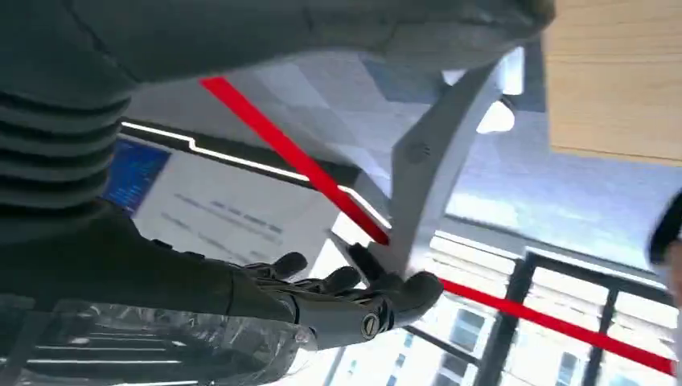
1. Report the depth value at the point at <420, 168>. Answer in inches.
Close to 46.8 in.
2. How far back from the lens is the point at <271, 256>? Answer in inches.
Looks like 126.7 in.
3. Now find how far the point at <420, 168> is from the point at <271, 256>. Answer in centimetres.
The distance is about 232.2 cm.
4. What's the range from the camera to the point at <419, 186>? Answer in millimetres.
Close to 1161 mm.
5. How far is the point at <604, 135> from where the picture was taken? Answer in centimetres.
Roughly 41.7 cm from the viewpoint.
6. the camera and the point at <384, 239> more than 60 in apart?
No.
